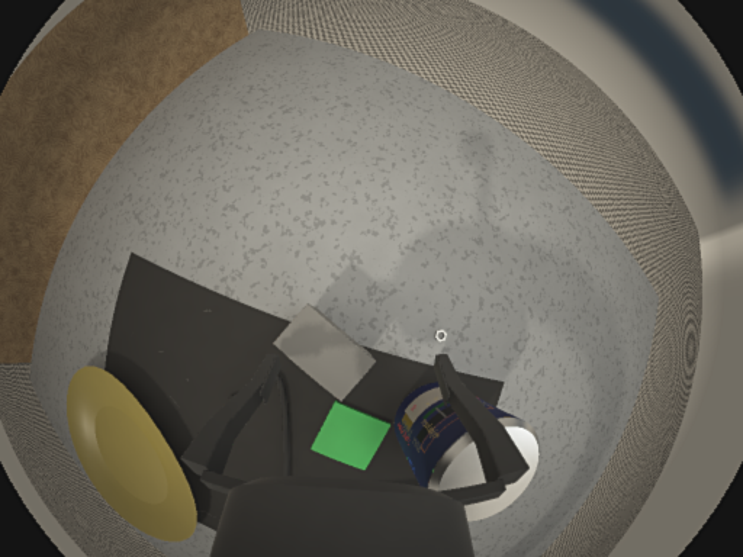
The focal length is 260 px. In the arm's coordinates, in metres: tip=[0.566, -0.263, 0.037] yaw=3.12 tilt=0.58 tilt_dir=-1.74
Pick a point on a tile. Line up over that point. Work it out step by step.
Tile: at (350, 435)
Spot straight below the gripper: (354, 359)
Gap right in the image ~ -0.003 m
Gap up in the image ~ -0.077 m
Image right, in the arm's axes = (cos(yaw), sin(yaw)) = (cos(3.12), sin(3.12)) = (-1.000, 0.022)
Image up, in the arm's axes = (-sin(yaw), cos(yaw)) = (-0.022, -1.000)
Move = gap right * image right + gap up * image up = -0.003 * (-1.000, 0.022) + (-0.077) * (-0.022, -1.000) = (0.005, 0.077) m
Goal = tip + move = (0.566, -0.263) + (0.005, 0.077) = (0.571, -0.186) m
Distance to move = sqrt(0.005**2 + 0.077**2) = 0.077 m
Lined up to begin with (within 0.02 m)? 0.077 >= 0.02, so no
